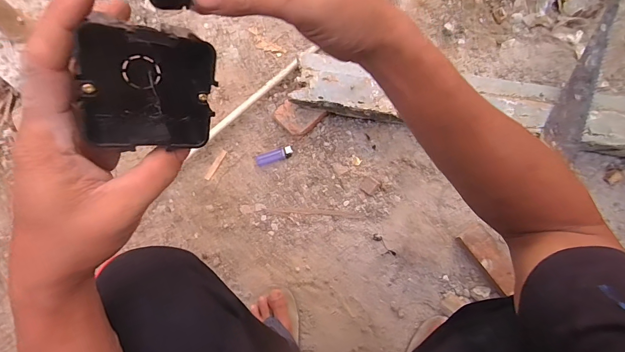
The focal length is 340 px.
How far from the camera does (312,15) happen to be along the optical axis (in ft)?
0.668

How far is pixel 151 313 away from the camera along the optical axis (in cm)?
31.3

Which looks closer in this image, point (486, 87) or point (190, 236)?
point (486, 87)

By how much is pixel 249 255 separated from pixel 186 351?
40.3 cm

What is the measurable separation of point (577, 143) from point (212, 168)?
29.22 inches

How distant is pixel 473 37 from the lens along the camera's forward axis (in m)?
0.775

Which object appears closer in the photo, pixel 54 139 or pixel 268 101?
pixel 54 139

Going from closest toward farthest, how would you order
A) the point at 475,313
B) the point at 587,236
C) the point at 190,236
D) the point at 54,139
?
the point at 54,139, the point at 587,236, the point at 475,313, the point at 190,236

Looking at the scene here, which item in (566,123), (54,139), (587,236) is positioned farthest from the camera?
(566,123)

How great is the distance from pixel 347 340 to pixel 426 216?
292 millimetres

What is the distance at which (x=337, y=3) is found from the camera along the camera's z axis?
206mm

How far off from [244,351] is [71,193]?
0.777ft

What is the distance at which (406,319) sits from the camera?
0.656m

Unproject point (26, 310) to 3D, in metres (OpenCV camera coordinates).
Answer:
(-0.177, 0.084, 0.224)

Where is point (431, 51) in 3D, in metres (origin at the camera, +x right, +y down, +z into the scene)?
(0.086, -0.089, 0.244)

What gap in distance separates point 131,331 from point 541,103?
2.430 feet

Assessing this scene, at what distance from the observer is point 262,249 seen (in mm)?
720

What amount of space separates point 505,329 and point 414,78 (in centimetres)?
22.6

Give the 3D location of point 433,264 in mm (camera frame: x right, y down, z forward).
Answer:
(238, 173, 648)

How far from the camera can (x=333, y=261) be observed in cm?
69.1

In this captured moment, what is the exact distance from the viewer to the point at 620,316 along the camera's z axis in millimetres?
204

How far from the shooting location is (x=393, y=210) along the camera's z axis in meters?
0.689
